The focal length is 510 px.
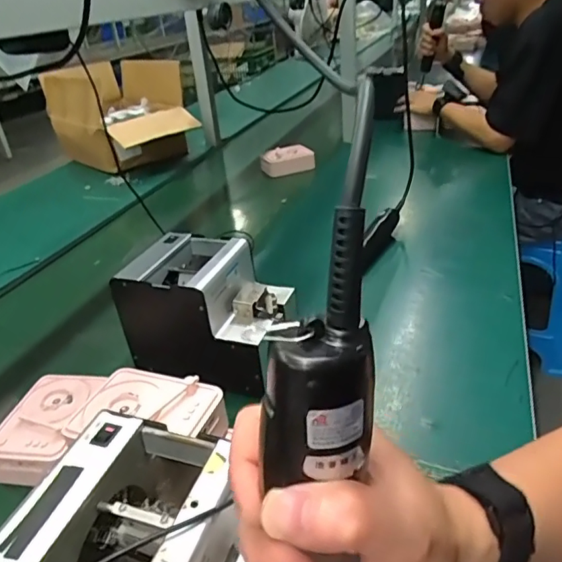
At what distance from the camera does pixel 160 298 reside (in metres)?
0.58

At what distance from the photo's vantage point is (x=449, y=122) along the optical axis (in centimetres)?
140.3

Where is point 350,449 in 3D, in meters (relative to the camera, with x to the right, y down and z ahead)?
(0.025, 0.060, 0.181)

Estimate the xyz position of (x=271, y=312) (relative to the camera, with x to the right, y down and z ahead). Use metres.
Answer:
(-0.011, 0.037, 0.610)

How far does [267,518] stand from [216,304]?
41.6 cm

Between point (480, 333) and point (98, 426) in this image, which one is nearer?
point (98, 426)

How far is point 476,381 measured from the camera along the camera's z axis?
0.61m

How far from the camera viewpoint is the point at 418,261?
867 millimetres

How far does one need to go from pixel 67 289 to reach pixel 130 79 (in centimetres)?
92.2

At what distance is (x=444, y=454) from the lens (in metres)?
0.52

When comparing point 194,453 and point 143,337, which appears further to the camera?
point 143,337

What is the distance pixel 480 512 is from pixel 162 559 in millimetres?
176

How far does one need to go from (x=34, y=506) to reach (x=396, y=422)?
371mm

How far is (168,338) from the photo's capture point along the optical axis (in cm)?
60.4

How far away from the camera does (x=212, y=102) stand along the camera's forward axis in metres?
1.55

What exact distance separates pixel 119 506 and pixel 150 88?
57.24 inches

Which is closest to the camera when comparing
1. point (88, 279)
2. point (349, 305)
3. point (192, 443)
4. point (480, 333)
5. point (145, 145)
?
point (349, 305)

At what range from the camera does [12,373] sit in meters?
0.75

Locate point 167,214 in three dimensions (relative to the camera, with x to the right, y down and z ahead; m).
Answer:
(-0.310, -0.183, 1.405)

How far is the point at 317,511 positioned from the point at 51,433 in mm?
446

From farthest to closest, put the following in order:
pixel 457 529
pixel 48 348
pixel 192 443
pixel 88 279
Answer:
pixel 88 279
pixel 48 348
pixel 192 443
pixel 457 529

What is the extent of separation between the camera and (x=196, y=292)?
1.822ft

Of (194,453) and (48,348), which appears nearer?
(194,453)
